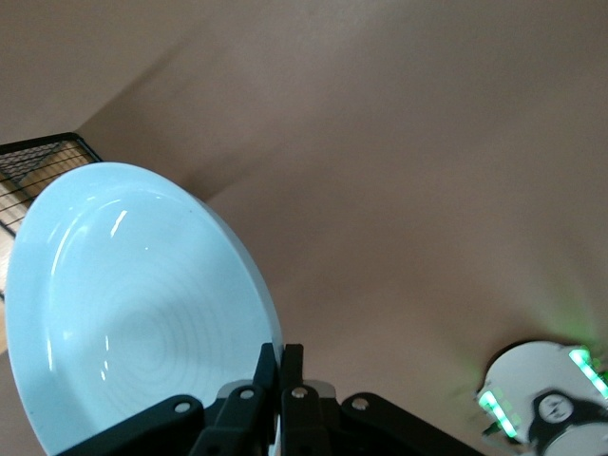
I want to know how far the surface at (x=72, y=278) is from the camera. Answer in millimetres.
197 mm
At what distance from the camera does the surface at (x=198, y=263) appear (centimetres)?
16.5 cm
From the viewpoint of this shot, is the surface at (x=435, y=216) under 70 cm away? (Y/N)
Y
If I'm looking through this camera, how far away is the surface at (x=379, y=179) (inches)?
19.8 in
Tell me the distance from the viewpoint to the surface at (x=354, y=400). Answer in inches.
4.4 in
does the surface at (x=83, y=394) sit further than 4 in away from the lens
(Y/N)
Y
